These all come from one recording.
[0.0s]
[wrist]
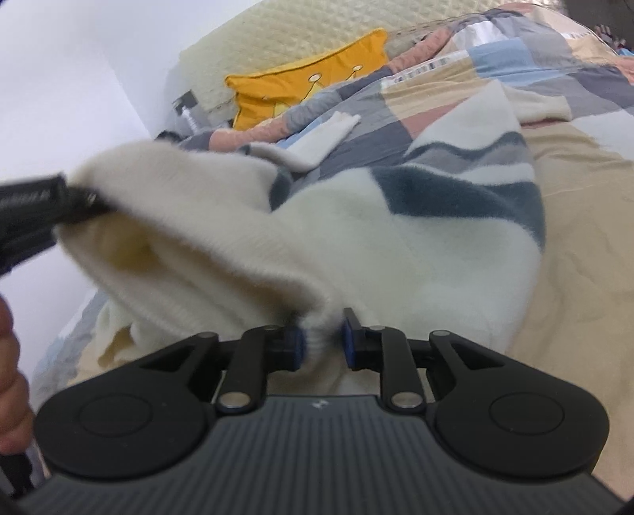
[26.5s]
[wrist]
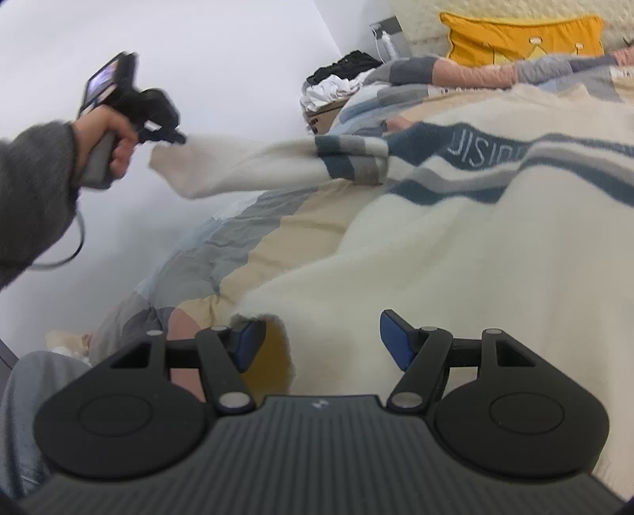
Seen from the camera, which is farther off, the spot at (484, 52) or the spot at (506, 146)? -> The spot at (484, 52), I'd say.
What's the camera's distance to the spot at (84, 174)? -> The depth is 9.8 in.
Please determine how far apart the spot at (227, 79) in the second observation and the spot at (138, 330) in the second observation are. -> About 41.6 in apart.
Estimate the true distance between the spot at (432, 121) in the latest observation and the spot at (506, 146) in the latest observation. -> It's about 5.2 in.
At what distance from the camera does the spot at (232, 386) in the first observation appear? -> The camera is 2.4 in from the spot at (232, 386) in the first observation.
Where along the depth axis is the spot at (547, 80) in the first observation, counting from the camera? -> It's roughly 15.6 in from the lens.
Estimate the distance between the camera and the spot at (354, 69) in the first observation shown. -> Looks like 33.0 in.
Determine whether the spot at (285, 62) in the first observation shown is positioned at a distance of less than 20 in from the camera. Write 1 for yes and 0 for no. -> 0
